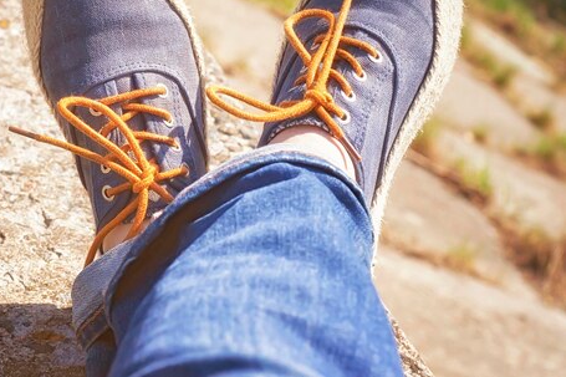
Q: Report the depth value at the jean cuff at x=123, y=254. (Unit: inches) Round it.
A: That's 30 in.
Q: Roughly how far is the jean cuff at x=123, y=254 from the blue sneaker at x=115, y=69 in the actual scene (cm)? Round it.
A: They're about 19 cm apart.
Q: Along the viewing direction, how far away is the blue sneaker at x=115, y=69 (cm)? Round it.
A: The depth is 92 cm.
